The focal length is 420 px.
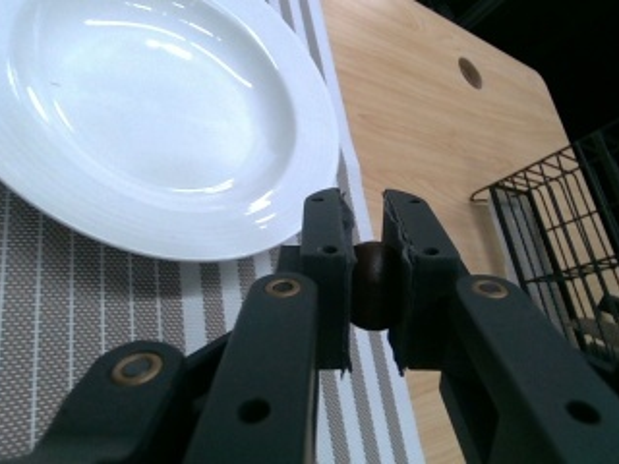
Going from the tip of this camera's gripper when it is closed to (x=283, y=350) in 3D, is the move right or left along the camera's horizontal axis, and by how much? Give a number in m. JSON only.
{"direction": "left", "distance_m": 0.020}

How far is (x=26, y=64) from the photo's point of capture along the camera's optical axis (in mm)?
207

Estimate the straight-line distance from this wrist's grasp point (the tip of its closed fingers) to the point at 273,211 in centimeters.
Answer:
13.6

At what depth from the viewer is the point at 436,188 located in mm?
396

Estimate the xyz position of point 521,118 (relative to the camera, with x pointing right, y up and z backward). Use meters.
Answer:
(0.304, 0.163, -0.583)

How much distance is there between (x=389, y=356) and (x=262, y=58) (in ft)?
0.733

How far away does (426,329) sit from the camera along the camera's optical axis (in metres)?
0.086

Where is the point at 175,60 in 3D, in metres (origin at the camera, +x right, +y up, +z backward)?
(-0.084, 0.107, -0.268)

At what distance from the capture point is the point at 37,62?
8.48 inches

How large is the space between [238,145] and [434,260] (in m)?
0.213

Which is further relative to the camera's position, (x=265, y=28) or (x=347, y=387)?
(x=265, y=28)

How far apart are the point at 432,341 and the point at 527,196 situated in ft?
1.401

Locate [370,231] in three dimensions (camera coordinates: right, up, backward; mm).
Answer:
(48, 1, -325)

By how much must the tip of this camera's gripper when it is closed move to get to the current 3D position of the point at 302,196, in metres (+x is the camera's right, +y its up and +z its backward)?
(-0.020, 0.024, -0.143)

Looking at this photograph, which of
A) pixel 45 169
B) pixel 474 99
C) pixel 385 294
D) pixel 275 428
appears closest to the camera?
pixel 275 428

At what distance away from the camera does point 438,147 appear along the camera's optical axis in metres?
0.427

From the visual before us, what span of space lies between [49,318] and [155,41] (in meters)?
0.174

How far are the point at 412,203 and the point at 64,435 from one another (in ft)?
0.275

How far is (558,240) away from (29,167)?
521 millimetres

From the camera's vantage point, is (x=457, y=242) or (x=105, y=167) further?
(x=457, y=242)

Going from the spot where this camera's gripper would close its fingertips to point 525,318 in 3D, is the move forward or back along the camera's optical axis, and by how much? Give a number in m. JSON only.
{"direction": "back", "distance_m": 0.045}

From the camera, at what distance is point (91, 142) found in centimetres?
22.2

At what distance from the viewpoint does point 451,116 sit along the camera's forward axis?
0.467m

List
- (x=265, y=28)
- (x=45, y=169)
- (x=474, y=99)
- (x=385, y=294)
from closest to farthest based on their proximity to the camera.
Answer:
(x=385, y=294) < (x=45, y=169) < (x=265, y=28) < (x=474, y=99)

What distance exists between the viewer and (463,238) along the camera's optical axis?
392mm

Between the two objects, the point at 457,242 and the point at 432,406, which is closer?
the point at 432,406

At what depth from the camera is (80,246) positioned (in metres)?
0.208
